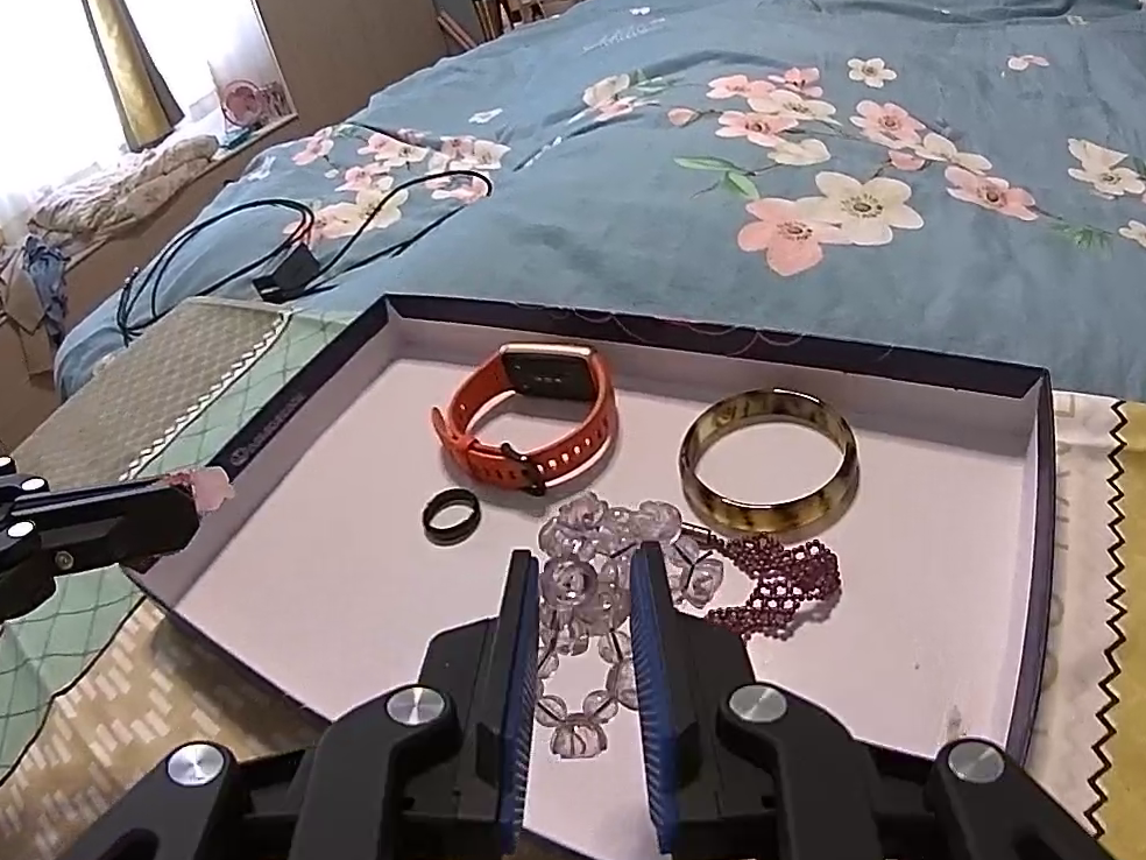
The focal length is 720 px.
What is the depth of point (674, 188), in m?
0.536
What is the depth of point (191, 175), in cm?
198.7
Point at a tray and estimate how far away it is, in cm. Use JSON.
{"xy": [319, 579], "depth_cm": 25.3}
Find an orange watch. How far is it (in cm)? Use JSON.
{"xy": [572, 374], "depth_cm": 28.5}
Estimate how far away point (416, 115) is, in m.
1.106
